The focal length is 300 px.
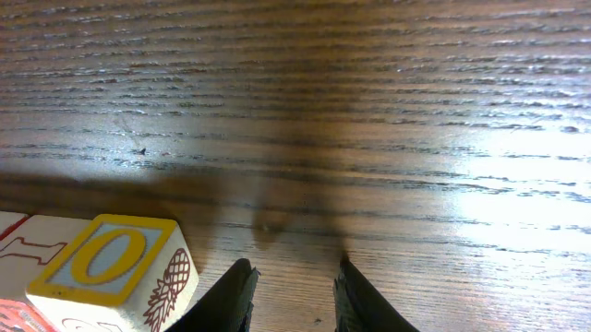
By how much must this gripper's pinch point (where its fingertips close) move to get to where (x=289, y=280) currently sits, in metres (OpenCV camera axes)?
(-0.001, 0.006, 0.010)

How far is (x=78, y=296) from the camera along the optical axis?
2.94 inches

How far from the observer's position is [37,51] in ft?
0.23

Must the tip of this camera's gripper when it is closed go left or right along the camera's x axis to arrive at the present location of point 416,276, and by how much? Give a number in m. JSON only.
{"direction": "right", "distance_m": 0.039}

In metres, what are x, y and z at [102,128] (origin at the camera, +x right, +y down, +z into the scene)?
(-0.051, -0.010, 0.080)

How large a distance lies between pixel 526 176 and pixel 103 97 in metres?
0.10

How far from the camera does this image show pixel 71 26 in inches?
2.56

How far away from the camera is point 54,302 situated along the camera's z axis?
7.5cm

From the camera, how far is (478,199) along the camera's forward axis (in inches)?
2.86

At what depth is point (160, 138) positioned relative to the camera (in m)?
0.08

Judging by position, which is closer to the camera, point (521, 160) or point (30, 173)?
point (521, 160)

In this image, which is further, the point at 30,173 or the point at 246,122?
the point at 30,173

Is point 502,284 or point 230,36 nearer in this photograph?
point 230,36

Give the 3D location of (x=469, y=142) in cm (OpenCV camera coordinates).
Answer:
(3.8, -0.5, 6.5)

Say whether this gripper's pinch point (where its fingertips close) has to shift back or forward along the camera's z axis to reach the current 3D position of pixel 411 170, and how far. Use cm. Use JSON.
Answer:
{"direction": "back", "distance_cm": 2.4}

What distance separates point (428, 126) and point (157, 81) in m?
0.06

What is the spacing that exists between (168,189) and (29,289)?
42 mm

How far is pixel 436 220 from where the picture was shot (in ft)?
0.26

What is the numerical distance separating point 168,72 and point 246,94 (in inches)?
0.73

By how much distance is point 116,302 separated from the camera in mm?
73

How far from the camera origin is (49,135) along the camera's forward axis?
3.33 inches

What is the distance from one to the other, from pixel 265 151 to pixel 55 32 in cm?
5.4

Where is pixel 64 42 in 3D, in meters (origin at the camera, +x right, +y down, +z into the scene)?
(-0.052, -0.028, 0.068)

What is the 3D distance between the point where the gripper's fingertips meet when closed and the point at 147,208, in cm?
5.1
